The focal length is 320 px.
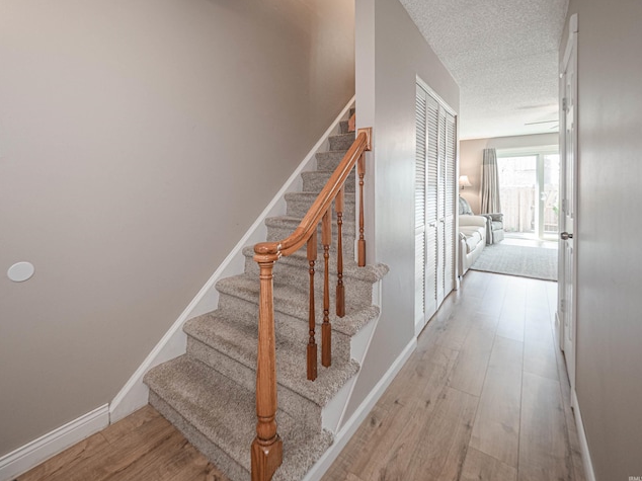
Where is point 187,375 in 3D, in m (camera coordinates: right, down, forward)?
(-0.76, 0.77, 1.80)

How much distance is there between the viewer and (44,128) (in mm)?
1342

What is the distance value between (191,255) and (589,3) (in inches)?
94.3

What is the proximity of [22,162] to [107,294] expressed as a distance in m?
0.69

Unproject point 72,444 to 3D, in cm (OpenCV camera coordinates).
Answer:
(-120, 98, 152)

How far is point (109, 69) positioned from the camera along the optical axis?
152 cm

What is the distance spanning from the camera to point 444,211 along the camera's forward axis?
327cm

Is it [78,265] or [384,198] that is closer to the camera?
[78,265]

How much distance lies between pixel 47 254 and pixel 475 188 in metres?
8.60

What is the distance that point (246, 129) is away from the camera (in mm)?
2280

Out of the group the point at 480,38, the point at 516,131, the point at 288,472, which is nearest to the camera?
the point at 288,472

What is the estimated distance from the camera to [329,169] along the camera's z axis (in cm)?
279

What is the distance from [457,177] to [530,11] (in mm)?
1744

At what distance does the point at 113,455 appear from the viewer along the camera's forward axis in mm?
1475

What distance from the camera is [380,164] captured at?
183 centimetres

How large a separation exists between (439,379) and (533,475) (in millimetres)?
736

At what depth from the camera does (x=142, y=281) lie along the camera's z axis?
5.75ft

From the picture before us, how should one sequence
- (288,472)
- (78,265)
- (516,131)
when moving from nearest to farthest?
(288,472), (78,265), (516,131)

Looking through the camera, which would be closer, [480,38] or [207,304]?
[207,304]

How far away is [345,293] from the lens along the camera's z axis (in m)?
1.87

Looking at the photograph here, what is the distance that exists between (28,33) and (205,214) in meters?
1.11

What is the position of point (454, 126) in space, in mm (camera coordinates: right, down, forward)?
(1483, -1275, 3513)

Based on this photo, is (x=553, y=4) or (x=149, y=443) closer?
(x=149, y=443)
